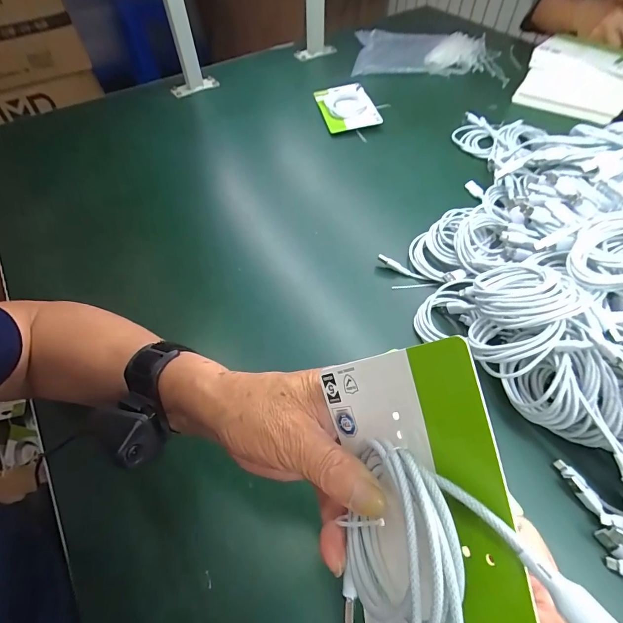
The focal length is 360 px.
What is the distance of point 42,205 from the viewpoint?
0.844m

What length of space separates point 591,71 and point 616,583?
0.759 m

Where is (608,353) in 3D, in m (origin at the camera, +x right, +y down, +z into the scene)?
(0.236, 0.034, 0.287)

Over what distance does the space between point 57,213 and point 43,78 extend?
1.899 ft

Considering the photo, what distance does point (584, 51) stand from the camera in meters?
0.623

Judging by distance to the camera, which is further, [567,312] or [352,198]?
[352,198]

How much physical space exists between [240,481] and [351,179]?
0.597 meters

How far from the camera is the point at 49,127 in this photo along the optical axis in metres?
0.777

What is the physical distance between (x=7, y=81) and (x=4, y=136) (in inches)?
21.46

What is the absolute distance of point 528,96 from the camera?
0.677 m

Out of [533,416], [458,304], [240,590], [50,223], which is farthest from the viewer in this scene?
[50,223]

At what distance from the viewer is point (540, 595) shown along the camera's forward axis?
0.168 metres

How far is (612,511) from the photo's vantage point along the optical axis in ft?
1.013

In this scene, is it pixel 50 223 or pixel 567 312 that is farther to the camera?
pixel 50 223

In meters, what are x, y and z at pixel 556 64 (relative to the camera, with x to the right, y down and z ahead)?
(0.436, -0.439, 0.643)

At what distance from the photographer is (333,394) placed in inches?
8.33

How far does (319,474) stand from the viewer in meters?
0.188

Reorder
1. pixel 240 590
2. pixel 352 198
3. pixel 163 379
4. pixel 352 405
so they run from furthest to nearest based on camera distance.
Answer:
pixel 352 198, pixel 240 590, pixel 163 379, pixel 352 405

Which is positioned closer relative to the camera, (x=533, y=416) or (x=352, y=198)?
(x=533, y=416)

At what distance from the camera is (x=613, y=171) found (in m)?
0.403

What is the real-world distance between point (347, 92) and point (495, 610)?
2.664ft

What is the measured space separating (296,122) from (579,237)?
1.933 feet

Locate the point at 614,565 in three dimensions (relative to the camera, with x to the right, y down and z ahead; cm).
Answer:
(24.5, 20.5, 29.2)
